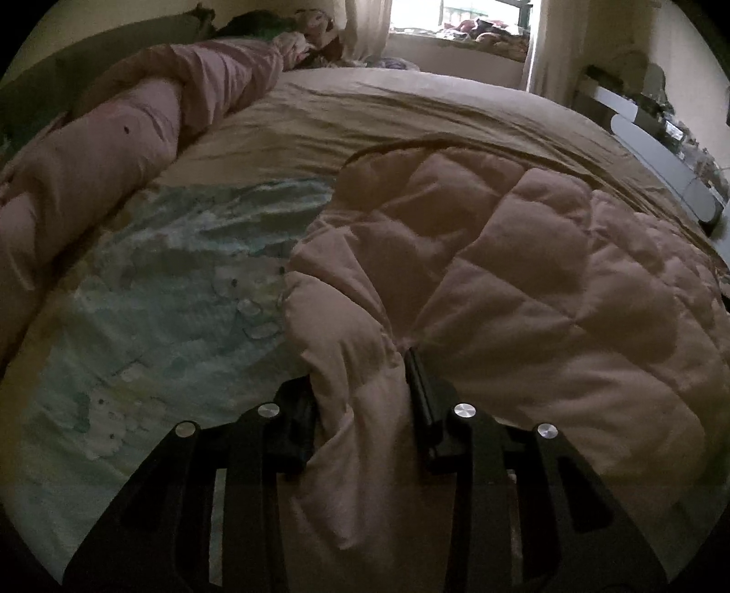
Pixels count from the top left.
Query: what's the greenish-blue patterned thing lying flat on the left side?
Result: It looks like a patterned blanket or sheet spread on the bed.
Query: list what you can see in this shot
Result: A bed with a tan sheet, a teal patterned blanket, pink quilted bedding, a window with light curtains, a cluttered surface on the right, and black gripper fingers.
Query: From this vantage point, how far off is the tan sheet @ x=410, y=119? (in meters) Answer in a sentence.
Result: The camera is 0.511 metres from the tan sheet @ x=410, y=119.
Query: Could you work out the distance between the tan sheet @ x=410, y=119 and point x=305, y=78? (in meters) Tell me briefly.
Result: Straight line: 0.743 metres.
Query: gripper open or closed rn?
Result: It's open, with the two black fingers apart and pink fabric between them.
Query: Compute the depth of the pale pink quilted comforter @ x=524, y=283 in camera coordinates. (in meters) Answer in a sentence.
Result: It's roughly 0.114 metres from the lens.
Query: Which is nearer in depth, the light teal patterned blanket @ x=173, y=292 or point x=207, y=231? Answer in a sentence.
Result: The light teal patterned blanket @ x=173, y=292 is closest.
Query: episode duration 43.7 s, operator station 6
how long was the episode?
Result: The episode lasted 43.7 s.
